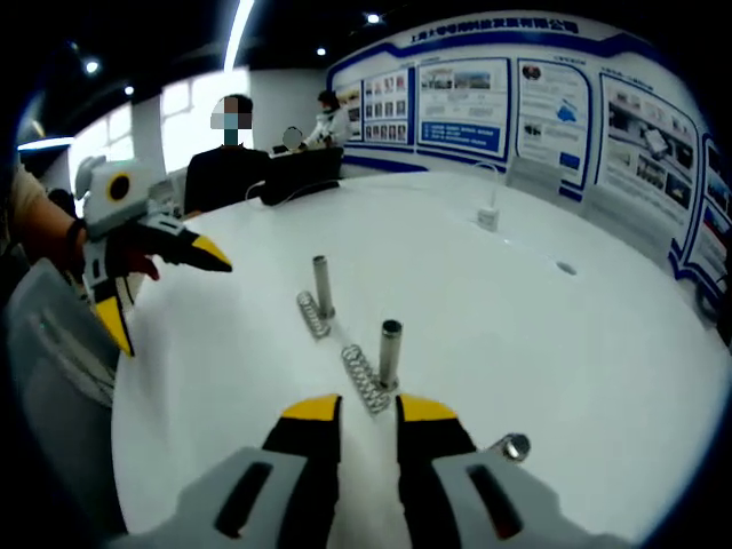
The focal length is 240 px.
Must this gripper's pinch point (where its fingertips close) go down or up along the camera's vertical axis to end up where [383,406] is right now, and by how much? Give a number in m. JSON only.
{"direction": "down", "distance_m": 0.019}

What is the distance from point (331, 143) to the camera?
2.23m

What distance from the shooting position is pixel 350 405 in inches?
5.73

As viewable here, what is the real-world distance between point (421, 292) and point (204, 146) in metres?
4.61

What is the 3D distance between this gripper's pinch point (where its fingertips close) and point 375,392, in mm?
29

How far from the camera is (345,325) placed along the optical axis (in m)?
0.21

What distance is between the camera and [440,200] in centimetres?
54.7

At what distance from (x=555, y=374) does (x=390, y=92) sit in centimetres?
345.6

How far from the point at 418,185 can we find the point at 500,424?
0.69 metres

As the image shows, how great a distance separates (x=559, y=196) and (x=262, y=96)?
465.5 cm

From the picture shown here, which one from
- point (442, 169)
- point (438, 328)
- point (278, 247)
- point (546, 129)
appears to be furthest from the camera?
point (442, 169)

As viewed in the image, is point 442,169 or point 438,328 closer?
point 438,328

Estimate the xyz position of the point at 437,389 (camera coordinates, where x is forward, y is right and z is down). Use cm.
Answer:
(15.4, 4.8, 7.5)

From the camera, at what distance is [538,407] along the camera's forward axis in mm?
129

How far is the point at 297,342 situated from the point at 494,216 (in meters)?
0.37

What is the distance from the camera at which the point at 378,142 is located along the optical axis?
121.36 inches

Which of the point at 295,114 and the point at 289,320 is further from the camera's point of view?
the point at 295,114

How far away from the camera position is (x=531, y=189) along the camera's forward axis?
1434 mm

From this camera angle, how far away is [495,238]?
36.9 cm

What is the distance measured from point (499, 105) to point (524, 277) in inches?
86.70

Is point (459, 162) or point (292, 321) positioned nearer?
point (292, 321)

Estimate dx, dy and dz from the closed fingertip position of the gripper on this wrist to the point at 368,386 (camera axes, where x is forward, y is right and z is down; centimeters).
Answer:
(3.0, -0.5, 0.9)

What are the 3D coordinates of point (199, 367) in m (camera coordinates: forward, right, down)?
(0.159, -0.146, 0.073)

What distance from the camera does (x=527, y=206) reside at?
59.3cm

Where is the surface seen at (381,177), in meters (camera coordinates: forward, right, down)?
(0.783, 0.040, -0.367)

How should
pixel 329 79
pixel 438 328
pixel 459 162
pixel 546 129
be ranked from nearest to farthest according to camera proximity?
pixel 438 328, pixel 546 129, pixel 459 162, pixel 329 79

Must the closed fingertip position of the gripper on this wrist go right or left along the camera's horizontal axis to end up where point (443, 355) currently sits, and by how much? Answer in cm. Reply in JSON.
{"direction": "right", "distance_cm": 5.4}
